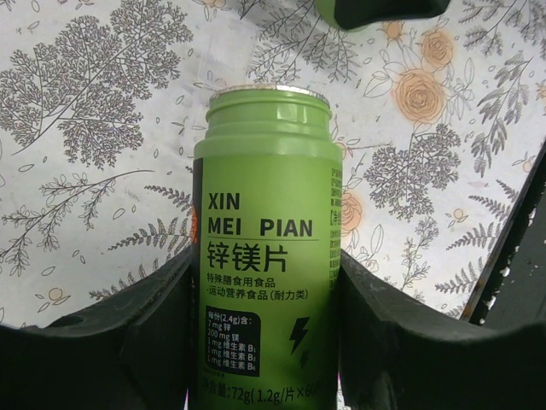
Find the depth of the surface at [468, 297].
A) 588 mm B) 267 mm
B
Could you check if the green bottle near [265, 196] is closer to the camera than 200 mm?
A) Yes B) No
A
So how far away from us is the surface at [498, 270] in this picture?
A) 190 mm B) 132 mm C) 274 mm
C
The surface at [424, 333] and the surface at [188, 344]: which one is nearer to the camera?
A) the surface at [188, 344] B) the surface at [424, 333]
B
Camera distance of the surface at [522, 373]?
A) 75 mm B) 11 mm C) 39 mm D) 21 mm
C
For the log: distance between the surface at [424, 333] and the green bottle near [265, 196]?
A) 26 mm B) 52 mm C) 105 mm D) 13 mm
B
